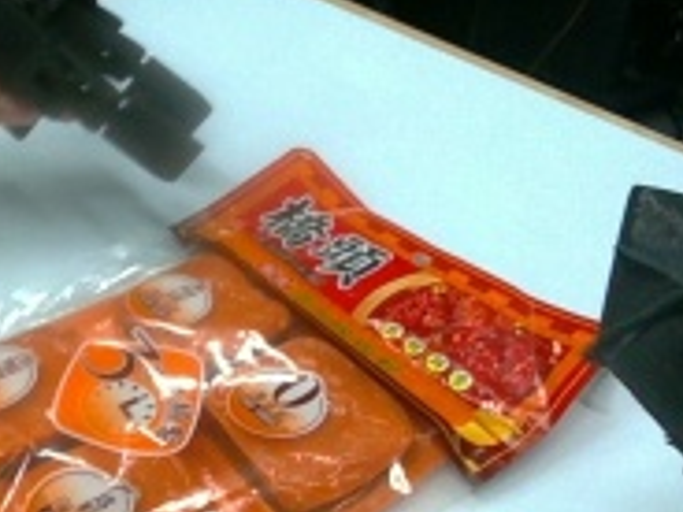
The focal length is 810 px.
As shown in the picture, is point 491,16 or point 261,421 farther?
point 491,16

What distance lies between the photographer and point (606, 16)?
1654 millimetres

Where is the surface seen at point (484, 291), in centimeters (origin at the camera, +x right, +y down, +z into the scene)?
(5.9, 1.4, 36.4)

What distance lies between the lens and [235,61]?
1.865 ft

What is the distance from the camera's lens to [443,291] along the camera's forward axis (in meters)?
0.36

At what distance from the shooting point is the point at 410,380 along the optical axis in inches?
12.48

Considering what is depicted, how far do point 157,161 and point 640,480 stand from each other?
0.718 ft

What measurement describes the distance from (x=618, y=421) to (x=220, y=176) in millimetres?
230

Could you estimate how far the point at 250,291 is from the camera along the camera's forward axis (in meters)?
0.35

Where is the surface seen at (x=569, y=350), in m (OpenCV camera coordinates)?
(0.086, 0.036, 0.338)

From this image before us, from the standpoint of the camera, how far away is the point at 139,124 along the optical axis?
0.33 metres

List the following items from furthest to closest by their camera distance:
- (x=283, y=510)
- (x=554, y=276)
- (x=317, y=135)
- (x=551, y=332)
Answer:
(x=317, y=135) → (x=554, y=276) → (x=551, y=332) → (x=283, y=510)

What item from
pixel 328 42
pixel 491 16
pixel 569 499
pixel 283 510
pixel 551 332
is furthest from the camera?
pixel 491 16

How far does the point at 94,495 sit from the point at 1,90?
17.7 cm

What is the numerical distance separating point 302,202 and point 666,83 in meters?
1.64

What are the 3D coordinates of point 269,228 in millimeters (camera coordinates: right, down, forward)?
(-35, -13, 386)

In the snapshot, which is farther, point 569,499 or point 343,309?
point 343,309

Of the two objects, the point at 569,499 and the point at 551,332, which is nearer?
the point at 569,499

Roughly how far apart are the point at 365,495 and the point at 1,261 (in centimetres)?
20.4

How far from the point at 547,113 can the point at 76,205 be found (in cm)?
30.6

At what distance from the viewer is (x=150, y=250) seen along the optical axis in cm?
38.8

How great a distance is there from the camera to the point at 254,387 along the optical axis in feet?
0.99

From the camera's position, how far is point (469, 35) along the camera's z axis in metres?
1.63
